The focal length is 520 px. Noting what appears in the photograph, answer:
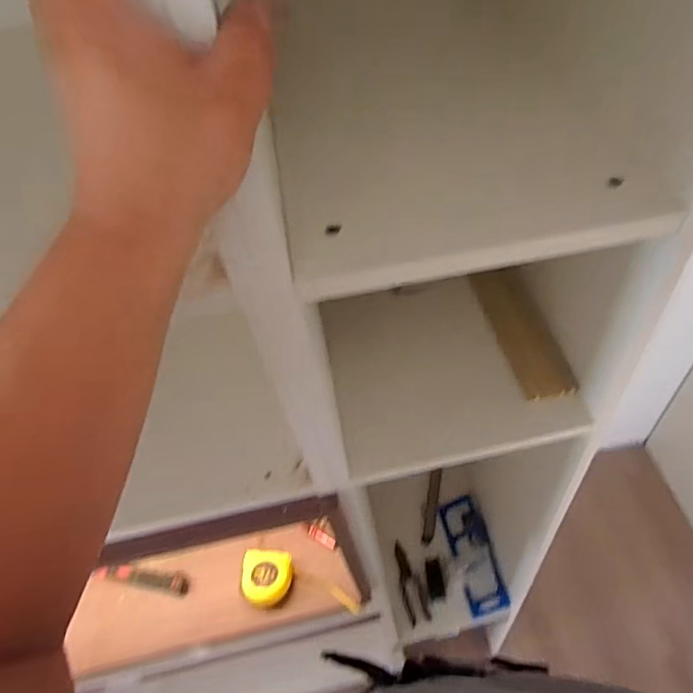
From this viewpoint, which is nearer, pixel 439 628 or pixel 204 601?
pixel 204 601

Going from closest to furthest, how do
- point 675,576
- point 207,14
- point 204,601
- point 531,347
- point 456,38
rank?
point 207,14
point 531,347
point 456,38
point 204,601
point 675,576

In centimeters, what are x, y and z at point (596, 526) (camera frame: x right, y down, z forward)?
(93.8, 67.3, 181.3)

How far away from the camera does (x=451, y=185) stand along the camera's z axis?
2.530 ft

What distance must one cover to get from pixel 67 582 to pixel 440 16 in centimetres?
74.9

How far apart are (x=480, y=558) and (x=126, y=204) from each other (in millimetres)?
1216

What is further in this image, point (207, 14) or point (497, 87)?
point (497, 87)

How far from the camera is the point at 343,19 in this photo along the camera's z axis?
0.70 metres

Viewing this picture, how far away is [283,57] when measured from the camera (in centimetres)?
70.4

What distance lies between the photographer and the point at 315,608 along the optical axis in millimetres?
858

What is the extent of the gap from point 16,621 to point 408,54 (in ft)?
2.43

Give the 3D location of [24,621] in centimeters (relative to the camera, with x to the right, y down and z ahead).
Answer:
(-15.9, 13.9, 28.2)

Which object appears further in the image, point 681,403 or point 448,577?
point 681,403

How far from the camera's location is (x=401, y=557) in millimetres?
1287

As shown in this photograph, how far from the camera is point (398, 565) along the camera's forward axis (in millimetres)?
1283

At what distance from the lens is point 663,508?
1.69m

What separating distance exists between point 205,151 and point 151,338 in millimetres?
104

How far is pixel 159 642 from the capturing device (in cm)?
91.5

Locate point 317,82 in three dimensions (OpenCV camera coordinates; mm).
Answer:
(-33, -353, 724)

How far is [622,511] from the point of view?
177.7 cm

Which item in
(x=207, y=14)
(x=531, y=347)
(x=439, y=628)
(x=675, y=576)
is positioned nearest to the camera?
(x=207, y=14)

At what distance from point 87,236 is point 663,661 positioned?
1.99 metres

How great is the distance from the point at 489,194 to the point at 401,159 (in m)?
0.14
